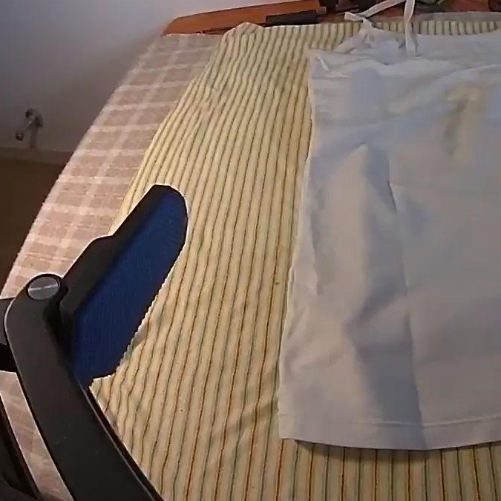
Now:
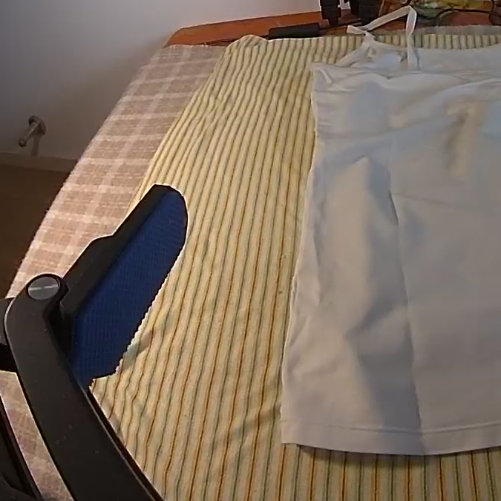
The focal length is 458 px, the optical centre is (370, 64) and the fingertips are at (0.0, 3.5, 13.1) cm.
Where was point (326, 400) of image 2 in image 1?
[324, 394]
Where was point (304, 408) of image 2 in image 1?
[302, 402]
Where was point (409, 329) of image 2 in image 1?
[408, 321]
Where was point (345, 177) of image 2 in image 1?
[344, 165]
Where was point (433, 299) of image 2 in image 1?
[434, 288]
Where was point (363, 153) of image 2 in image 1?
[362, 140]
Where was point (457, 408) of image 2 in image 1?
[458, 401]
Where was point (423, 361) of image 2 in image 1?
[423, 354]
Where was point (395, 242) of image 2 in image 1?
[394, 231]
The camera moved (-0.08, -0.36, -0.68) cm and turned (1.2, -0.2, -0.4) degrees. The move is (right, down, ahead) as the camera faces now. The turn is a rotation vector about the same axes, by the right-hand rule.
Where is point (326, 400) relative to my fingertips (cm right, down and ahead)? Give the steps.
Match in image 1: (324, 394)
Lens distortion: too large to triangulate
Depth by eye ≈ 19.9 cm
Right of the camera ≈ -2.4 cm
Down from the camera ≈ 18.3 cm
From the fingertips = (right, down, depth) − fingertips = (-2.4, 18.3, 19.9) − (0.0, 3.5, 13.1) = (-2.4, 14.8, 6.8) cm
Between the fingers? no
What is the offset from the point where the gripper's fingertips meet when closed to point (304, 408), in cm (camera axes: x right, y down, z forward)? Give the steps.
Match in image 1: (302, 402)
Lens distortion: too large to triangulate
Depth by eye ≈ 19.6 cm
Right of the camera ≈ -3.6 cm
Down from the camera ≈ 18.8 cm
From the fingertips = (right, down, depth) − fingertips = (-3.6, 18.8, 19.6) − (0.0, 3.5, 13.1) = (-3.6, 15.3, 6.5) cm
Between the fingers? no
